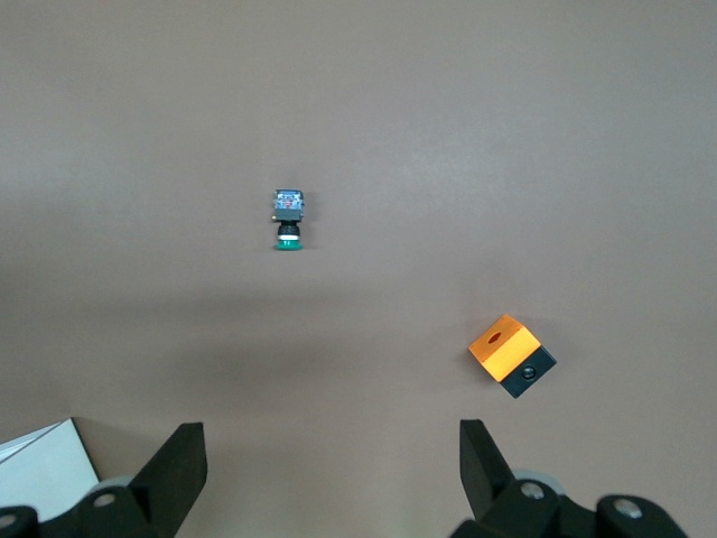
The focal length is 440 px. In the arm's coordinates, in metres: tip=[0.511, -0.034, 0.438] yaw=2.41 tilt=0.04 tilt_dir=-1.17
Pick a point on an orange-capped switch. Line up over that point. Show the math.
Orange-capped switch: pixel (506, 350)
Spot straight below the gripper: (362, 282)
Error right in the image ~ 0.181 m
Error up in the image ~ -0.079 m
Image right, in the arm's axes = (cos(yaw), sin(yaw)) = (cos(2.41), sin(2.41)) = (-0.744, 0.668)
Image up, in the arm's axes = (-sin(yaw), cos(yaw)) = (-0.668, -0.744)
Move = error right * image right + error up * image up = 0.181 * (-0.744, 0.668) + (-0.079) * (-0.668, -0.744) = (-0.082, 0.180) m
Target = tip + move = (0.511, -0.034) + (-0.082, 0.180) = (0.429, 0.146) m
Distance to move = sqrt((-0.082)**2 + 0.180**2) = 0.198 m
Lined up to begin with (within 0.02 m)? 0.198 >= 0.02, so no
